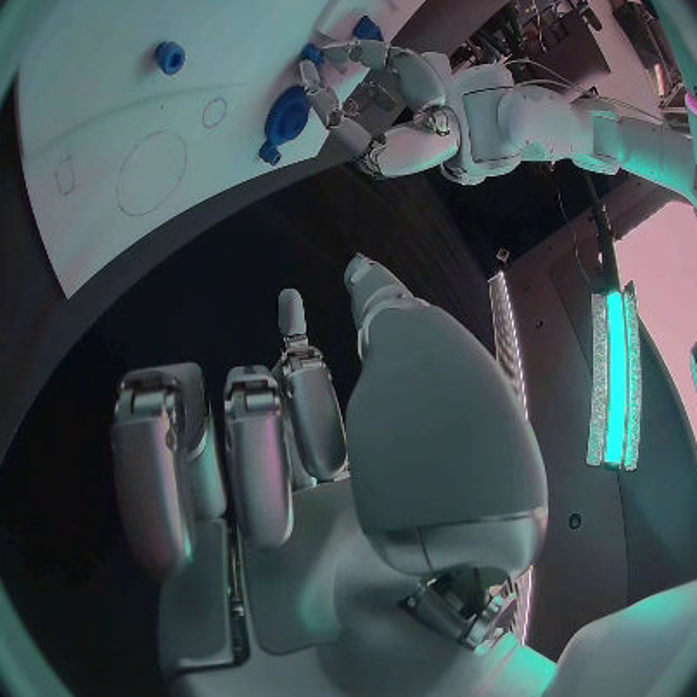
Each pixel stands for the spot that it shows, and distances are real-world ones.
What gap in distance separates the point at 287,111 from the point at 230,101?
0.071 m

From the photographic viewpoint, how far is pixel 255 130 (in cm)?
18.9

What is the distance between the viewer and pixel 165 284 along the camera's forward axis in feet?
0.769

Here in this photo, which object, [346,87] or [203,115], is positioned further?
[346,87]

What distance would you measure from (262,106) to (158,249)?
0.565ft

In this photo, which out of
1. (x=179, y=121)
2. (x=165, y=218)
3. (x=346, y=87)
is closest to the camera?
(x=179, y=121)

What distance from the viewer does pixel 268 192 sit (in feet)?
1.195

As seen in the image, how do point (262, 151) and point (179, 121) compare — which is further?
point (262, 151)

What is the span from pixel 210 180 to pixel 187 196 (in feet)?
0.088

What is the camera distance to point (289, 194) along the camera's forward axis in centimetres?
40.5

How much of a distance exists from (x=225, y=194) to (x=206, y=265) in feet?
0.272

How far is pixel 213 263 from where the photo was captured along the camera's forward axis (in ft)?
0.952

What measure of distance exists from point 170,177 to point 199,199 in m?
0.057

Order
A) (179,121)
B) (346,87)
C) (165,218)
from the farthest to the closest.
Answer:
(346,87)
(165,218)
(179,121)

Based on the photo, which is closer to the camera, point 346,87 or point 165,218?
point 165,218

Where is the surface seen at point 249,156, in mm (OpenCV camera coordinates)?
(-113, -173, 216)

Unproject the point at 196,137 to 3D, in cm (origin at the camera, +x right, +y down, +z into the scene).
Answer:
(-12.5, -13.7, 13.7)

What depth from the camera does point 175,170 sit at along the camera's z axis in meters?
0.143

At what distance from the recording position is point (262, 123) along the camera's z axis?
0.189 metres

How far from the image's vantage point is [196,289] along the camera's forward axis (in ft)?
0.888

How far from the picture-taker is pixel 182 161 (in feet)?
0.469

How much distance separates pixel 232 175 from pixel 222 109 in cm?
8.4

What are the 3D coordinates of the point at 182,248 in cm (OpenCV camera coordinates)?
(-21.8, -10.4, 25.1)
